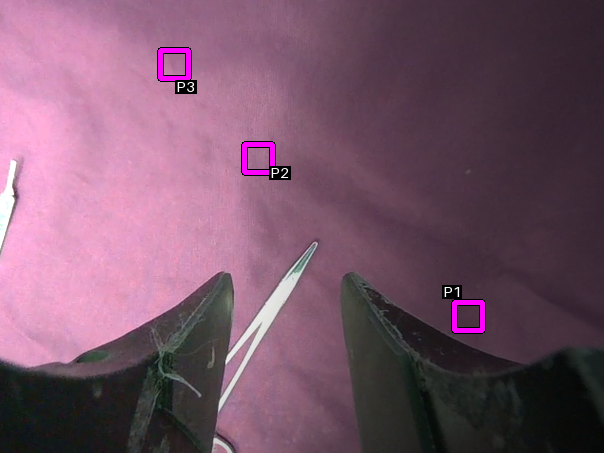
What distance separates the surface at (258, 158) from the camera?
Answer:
0.215 m
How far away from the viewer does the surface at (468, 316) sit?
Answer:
0.220 m
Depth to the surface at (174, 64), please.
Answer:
0.210 m
